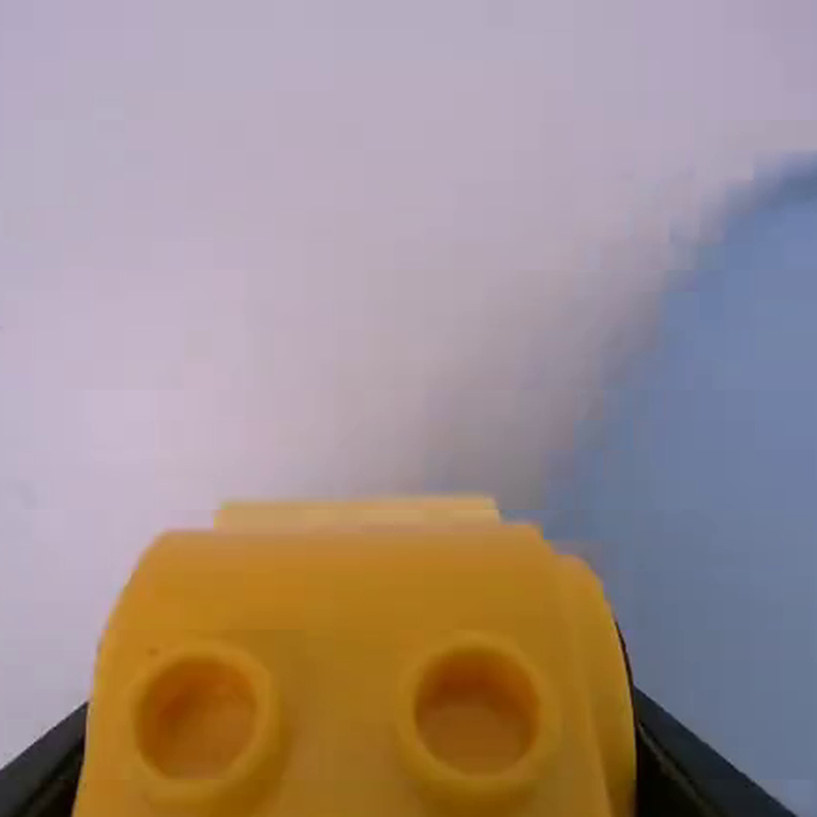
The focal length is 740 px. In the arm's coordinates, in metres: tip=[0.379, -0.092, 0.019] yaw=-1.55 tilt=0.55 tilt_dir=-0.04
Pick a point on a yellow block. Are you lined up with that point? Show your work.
Yellow block: at (347, 808)
Where the gripper would land: (371, 727)
Error right in the image ≈ -0.003 m
Error up in the image ≈ 0.005 m (measured in the arm's xy plane; from this camera angle, the point appears below the landing spot)
Image right, in the arm's axes = (cos(yaw), sin(yaw)) = (cos(-1.55), sin(-1.55)) = (0.021, -1.000)
Image up, in the arm's axes = (-sin(yaw), cos(yaw)) = (1.000, 0.021)
Move = error right × image right + error up × image up = -0.003 × (0.021, -1.000) + 0.005 × (1.000, 0.021) = (0.005, 0.003) m
Goal = tip + move = (0.379, -0.092) + (0.005, 0.003) = (0.384, -0.089) m
Distance to move = √(0.005² + 0.003²) = 0.006 m
Lined up (within 0.02 m)? 0.006 < 0.02, so yes
